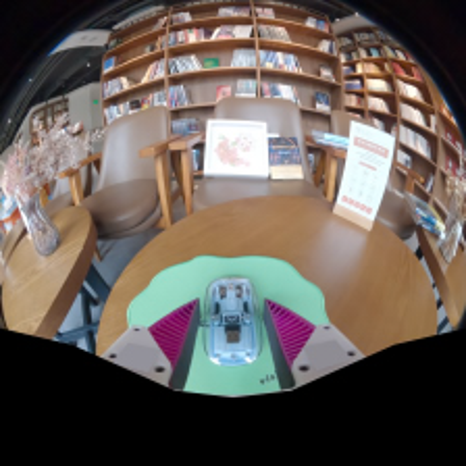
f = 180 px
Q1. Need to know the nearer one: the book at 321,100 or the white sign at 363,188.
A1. the white sign

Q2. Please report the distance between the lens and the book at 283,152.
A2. around 783 mm

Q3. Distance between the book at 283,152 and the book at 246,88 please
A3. around 1100 mm

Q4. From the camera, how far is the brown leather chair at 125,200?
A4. around 674 mm

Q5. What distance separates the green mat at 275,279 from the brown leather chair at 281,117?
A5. around 868 mm

